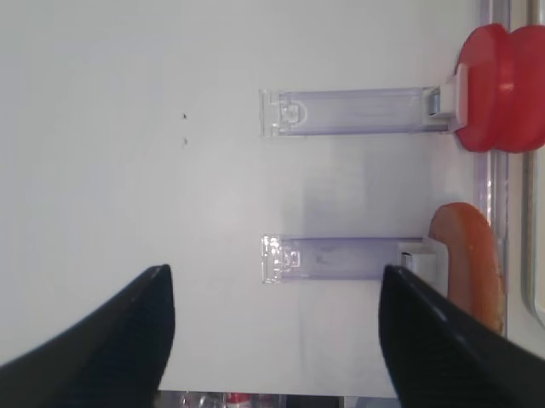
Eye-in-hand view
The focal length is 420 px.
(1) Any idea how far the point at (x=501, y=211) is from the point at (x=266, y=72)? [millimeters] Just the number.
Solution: 212
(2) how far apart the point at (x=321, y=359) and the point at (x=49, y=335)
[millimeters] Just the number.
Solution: 230
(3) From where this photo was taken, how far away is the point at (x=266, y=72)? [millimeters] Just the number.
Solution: 334
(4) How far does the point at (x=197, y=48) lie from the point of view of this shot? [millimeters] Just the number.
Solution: 337
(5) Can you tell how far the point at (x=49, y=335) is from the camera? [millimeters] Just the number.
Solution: 358
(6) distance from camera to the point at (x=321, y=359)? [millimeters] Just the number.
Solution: 339
